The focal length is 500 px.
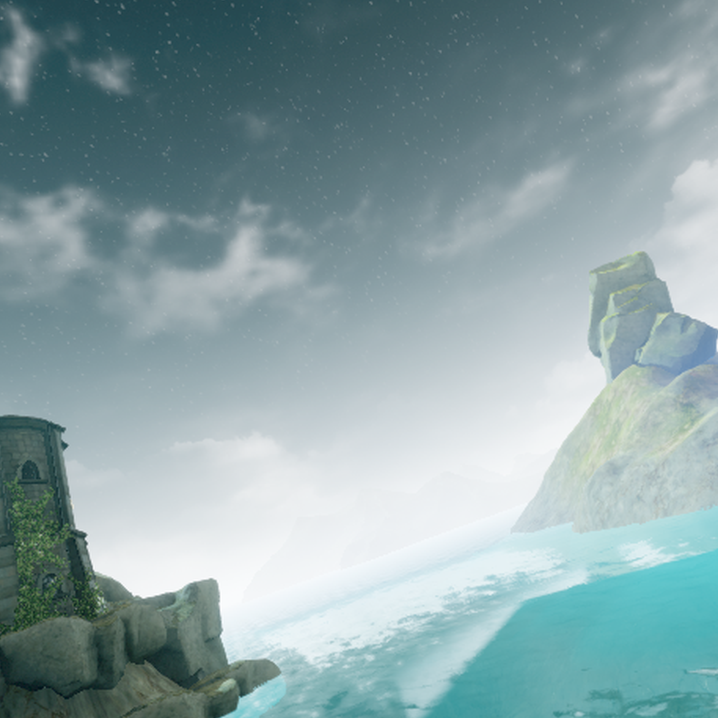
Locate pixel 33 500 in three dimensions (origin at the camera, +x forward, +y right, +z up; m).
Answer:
(21.10, -14.95, -6.52)

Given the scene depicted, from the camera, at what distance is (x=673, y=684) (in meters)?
21.2

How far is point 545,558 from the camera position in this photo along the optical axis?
50.2 meters

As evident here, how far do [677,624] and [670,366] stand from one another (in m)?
37.6

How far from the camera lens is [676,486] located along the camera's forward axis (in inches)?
1252

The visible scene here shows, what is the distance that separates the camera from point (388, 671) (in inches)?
2052

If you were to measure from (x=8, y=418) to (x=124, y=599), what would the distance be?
11.9 meters

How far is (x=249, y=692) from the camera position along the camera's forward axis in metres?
20.7

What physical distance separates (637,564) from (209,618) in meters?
24.0

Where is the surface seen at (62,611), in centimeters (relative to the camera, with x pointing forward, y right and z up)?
(1964, -1274, -1085)

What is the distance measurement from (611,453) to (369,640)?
3369cm

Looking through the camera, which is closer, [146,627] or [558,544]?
[146,627]

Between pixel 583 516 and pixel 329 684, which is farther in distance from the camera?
pixel 329 684

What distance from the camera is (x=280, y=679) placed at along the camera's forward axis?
2245 centimetres

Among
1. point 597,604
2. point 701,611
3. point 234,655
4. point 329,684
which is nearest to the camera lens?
point 701,611

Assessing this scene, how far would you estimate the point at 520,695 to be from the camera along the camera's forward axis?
29.2 m

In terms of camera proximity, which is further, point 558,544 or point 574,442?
point 574,442

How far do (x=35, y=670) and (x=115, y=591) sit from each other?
10.4 m

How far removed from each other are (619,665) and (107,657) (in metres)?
21.9

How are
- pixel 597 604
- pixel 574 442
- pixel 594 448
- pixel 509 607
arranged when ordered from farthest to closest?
pixel 574 442 > pixel 594 448 > pixel 509 607 > pixel 597 604

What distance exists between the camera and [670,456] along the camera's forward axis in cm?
3393

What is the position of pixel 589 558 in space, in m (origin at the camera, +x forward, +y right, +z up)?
(35.56, 15.26, -13.65)

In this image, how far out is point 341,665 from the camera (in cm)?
5536
